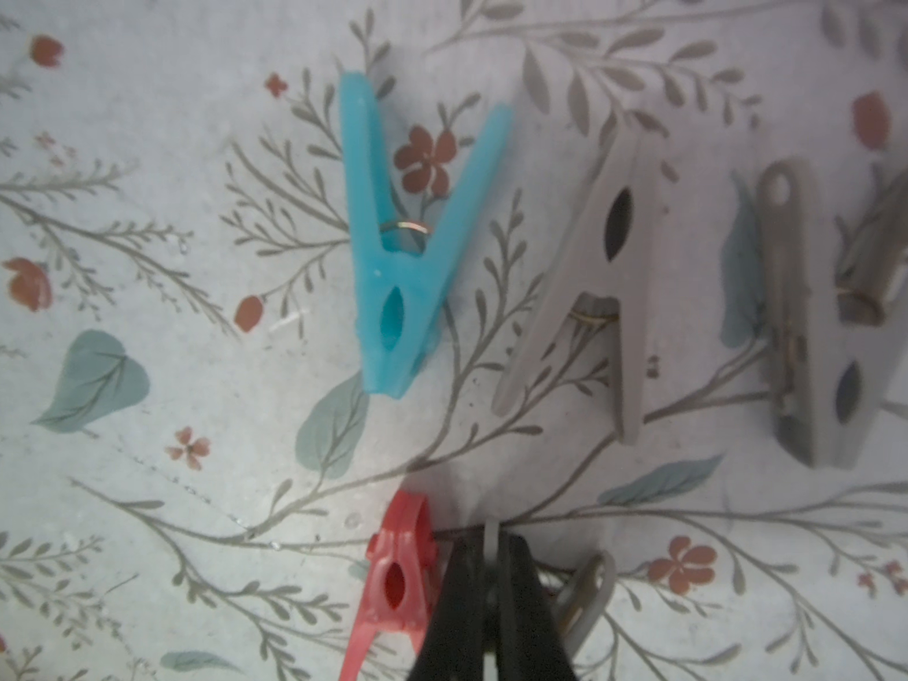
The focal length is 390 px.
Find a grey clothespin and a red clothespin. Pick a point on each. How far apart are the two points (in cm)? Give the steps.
Grey clothespin: at (587, 591), depth ≈ 9.7 cm
Red clothespin: at (395, 583), depth ≈ 8.8 cm
Offset across the image ≈ 4.6 cm
Depth offset = 9.7 − 8.8 = 0.9 cm
Straight-line distance = √(offset across the image² + depth offset²) = √(4.6² + 0.9²) = 4.7 cm
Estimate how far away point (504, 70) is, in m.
0.07
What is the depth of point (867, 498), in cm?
9.0
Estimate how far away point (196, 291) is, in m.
0.09
